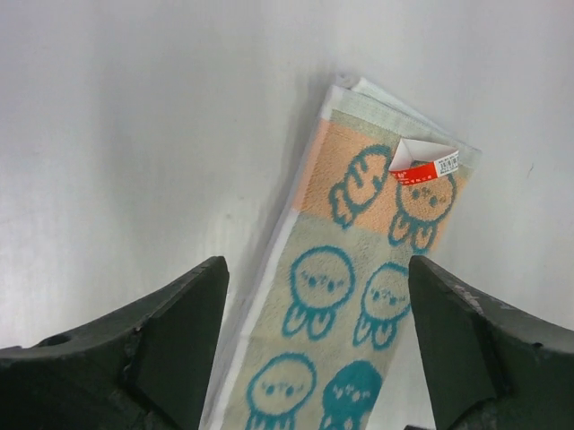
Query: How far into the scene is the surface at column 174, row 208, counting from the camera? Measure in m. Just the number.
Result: 0.228
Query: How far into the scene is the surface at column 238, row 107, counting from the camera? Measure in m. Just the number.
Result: 0.234
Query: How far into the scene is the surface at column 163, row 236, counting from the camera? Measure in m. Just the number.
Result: 0.228
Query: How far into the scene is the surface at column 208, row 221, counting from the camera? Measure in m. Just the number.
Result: 0.238
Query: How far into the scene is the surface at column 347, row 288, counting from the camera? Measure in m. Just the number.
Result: 0.271
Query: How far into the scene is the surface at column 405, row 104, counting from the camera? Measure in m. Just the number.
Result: 0.278
